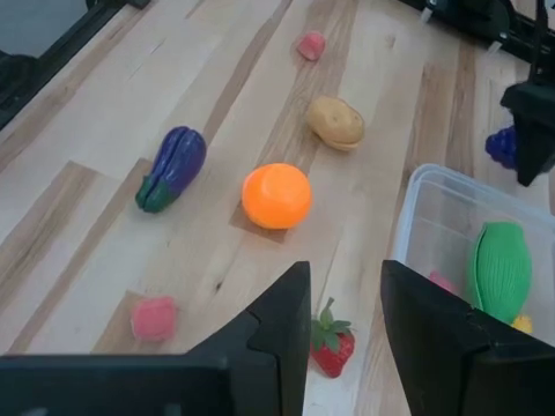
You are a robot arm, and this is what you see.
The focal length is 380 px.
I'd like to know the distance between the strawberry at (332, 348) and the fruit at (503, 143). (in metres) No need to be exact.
0.28

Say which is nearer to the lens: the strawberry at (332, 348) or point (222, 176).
strawberry at (332, 348)

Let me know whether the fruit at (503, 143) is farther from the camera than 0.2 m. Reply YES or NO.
YES

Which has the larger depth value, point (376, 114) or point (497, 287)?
point (376, 114)

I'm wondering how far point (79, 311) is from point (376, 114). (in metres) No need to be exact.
0.32

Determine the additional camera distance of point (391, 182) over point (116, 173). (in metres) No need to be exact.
0.05

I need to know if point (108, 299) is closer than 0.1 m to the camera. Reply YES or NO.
NO

